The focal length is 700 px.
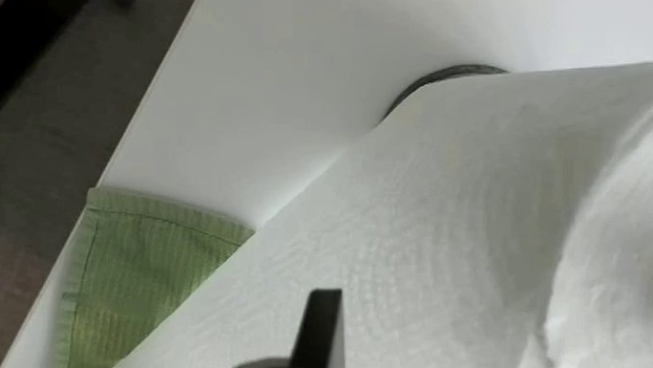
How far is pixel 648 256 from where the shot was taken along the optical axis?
0.546 ft

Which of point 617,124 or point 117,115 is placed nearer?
point 617,124

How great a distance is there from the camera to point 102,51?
121.2 centimetres

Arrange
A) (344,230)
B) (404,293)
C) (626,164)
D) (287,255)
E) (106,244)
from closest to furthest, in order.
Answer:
(626,164) → (404,293) → (344,230) → (287,255) → (106,244)

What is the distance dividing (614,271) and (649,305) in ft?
0.05

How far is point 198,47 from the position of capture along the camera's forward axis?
17.08 inches

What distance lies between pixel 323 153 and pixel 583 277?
30.0 centimetres

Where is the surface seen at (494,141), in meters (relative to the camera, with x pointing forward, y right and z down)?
(0.213, 0.052, -0.013)

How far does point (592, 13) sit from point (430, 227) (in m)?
0.31

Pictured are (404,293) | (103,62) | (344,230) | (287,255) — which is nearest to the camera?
(404,293)

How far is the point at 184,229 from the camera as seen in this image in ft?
1.46

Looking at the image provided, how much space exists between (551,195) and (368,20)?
11.46 inches

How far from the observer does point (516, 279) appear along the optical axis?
0.17m

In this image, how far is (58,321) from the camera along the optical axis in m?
0.44

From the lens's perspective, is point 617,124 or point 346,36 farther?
point 346,36

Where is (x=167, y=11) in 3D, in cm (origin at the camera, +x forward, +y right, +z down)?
(121.0, -25.6, -27.9)

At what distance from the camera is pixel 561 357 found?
0.17m

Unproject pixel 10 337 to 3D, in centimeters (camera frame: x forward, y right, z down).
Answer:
(128.6, -55.1, 27.3)

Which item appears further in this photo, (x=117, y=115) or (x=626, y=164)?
(x=117, y=115)

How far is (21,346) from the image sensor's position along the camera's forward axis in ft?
1.48

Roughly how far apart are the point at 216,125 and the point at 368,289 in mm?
236

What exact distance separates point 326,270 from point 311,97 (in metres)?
0.20

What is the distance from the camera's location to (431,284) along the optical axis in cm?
20.7
